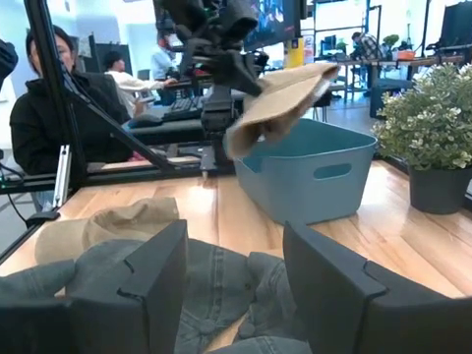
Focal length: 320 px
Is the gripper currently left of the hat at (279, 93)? Yep.
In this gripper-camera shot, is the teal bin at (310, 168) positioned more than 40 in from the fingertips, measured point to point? Nope.
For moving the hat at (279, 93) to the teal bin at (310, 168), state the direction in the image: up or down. down
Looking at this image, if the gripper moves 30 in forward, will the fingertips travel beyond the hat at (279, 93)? Yep.
